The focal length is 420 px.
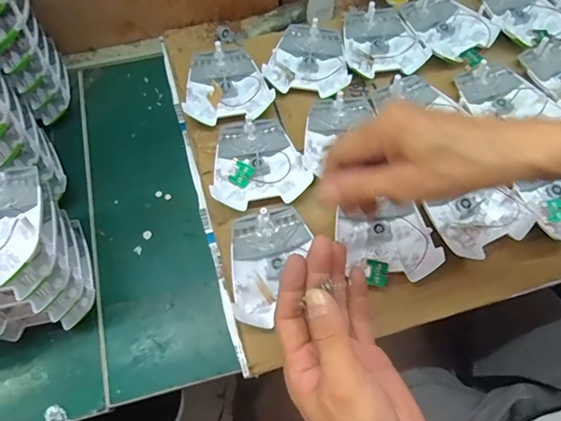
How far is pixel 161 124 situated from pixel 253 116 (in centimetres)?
11.1

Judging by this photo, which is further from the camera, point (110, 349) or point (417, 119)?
point (110, 349)

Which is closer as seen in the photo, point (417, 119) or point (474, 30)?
point (417, 119)

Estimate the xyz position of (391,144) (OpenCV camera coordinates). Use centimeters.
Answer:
(7.2, -4.3, 27.0)

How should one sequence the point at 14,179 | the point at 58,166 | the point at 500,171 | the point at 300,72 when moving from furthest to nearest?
1. the point at 300,72
2. the point at 58,166
3. the point at 14,179
4. the point at 500,171

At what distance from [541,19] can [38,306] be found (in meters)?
0.655

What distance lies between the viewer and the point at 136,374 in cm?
37.5

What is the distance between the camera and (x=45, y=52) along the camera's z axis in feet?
1.473

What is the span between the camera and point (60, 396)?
36.9cm

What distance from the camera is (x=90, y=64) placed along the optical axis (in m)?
0.527

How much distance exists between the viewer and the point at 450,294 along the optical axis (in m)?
0.401

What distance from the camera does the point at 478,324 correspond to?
585mm

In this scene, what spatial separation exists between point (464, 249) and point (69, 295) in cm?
37.2

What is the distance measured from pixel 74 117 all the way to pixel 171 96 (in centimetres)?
11.6

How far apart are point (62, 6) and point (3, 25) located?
80 millimetres

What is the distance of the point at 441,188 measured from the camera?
10.38 inches

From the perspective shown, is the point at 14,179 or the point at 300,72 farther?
the point at 300,72

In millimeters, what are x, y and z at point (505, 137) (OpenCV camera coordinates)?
(140, -46, 259)

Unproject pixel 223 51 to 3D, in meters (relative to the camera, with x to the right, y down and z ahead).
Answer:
(-0.070, -0.197, 0.513)

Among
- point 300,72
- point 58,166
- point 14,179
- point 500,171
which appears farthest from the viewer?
point 300,72

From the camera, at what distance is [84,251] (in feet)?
1.325

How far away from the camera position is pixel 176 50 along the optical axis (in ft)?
1.743
